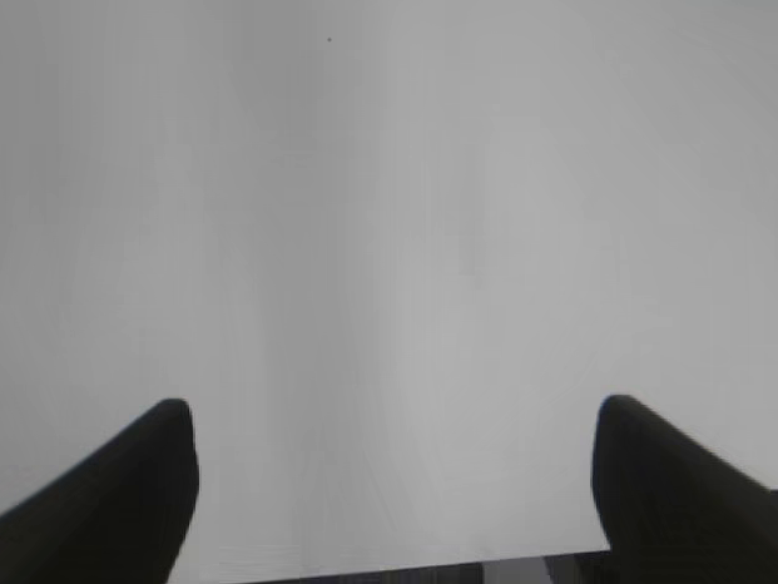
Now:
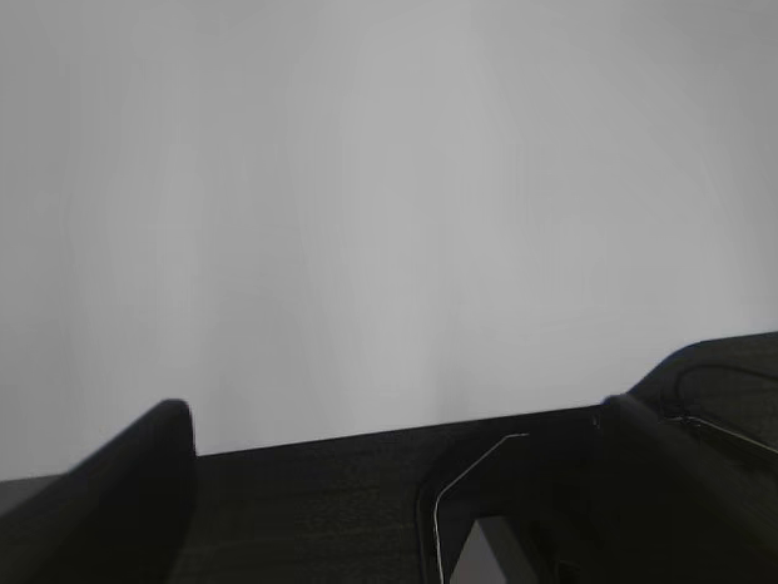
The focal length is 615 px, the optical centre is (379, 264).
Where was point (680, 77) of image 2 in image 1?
[749, 222]
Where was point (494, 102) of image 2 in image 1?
[547, 249]
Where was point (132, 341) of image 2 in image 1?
[209, 476]
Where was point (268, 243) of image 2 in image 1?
[325, 390]
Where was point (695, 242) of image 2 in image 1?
[739, 395]
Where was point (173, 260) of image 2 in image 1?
[238, 405]
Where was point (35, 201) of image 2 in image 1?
[105, 349]
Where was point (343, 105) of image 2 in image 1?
[393, 253]
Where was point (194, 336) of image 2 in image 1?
[263, 473]
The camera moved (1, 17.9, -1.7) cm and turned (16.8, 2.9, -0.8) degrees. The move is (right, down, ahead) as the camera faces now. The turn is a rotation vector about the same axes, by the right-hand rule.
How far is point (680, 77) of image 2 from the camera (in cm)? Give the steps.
Same point in image 1: (749, 222)
Lens distortion: small
Without the rotation = (749, 222) rotated by (-16.8, -2.9, 0.8) degrees = (715, 408)
Shift in y = 408 - 77 = 331 px
Pixels from centre = 408 - 264 = 144 px
Depth = (focal length · move down - pixels from centre · move ahead) / shift = (615 · 17.9 - 144 · (-1.7)) / 331 = (11008.5 - (-244.8)) / 331 = 11253.3 / 331 = 34.0 cm
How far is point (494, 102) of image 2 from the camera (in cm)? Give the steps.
Same point in image 1: (547, 249)
Lens distortion: small
Without the rotation = (547, 249) rotated by (-16.8, -2.9, 0.8) degrees = (518, 435)
Shift in y = 435 - 102 = 333 px
Pixels from centre = 435 - 264 = 171 px
Depth = (focal length · move down - pixels from centre · move ahead) / shift = (615 · 17.9 - 171 · (-1.7)) / 333 = (11008.5 - (-290.7)) / 333 = 11299.2 / 333 = 33.9 cm
